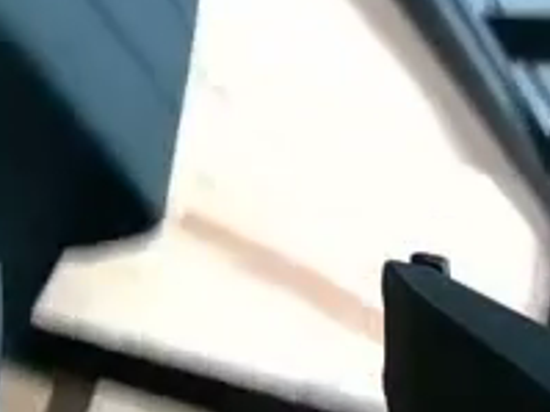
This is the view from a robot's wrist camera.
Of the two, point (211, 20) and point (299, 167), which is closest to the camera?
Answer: point (211, 20)
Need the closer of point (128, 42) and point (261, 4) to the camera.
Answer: point (128, 42)
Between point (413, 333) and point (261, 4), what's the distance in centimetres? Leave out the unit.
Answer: 24
